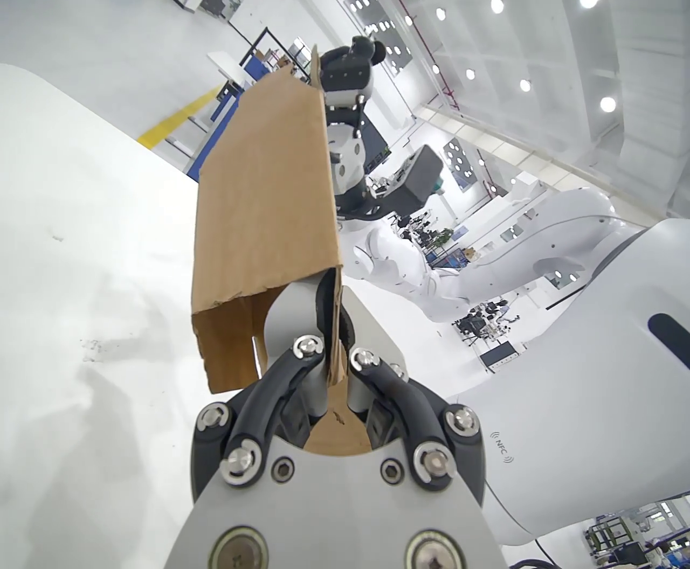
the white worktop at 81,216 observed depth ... 11 inches.
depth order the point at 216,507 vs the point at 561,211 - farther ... The point at 561,211.
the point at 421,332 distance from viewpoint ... 152 inches.
